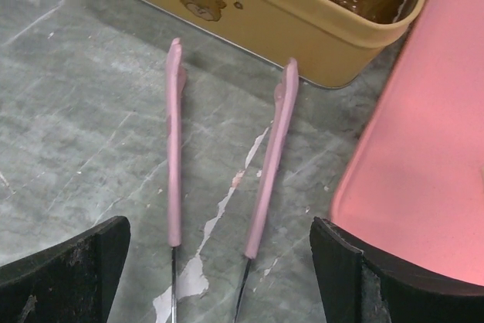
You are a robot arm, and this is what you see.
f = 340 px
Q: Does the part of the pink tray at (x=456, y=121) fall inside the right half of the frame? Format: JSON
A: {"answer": "yes"}
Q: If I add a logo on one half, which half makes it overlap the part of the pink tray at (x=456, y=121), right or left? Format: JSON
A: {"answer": "right"}
